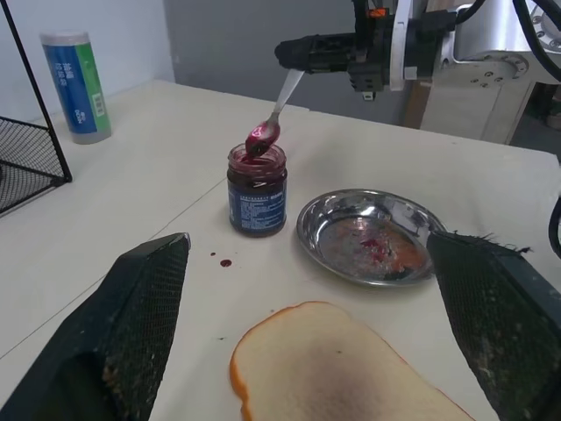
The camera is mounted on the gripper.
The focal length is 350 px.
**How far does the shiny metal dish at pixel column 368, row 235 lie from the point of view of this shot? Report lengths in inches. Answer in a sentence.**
From the lens, the shiny metal dish at pixel column 368, row 235 is about 13.6 inches away.

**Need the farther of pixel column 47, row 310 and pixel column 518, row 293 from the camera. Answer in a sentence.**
Depth comparison of pixel column 47, row 310 and pixel column 518, row 293: the farther is pixel column 47, row 310.

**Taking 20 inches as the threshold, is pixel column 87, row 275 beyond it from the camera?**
no

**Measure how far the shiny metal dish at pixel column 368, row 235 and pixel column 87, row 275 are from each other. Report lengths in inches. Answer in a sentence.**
A straight line from the shiny metal dish at pixel column 368, row 235 to pixel column 87, row 275 would be 10.3 inches long.

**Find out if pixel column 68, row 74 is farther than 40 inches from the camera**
no

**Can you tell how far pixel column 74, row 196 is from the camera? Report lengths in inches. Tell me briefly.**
Pixel column 74, row 196 sits 15.8 inches from the camera.

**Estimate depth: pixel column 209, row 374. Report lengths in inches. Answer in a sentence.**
The picture puts pixel column 209, row 374 at a depth of 9.1 inches.

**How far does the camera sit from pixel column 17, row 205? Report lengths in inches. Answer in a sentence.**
Measured from the camera, pixel column 17, row 205 is 15.0 inches away.

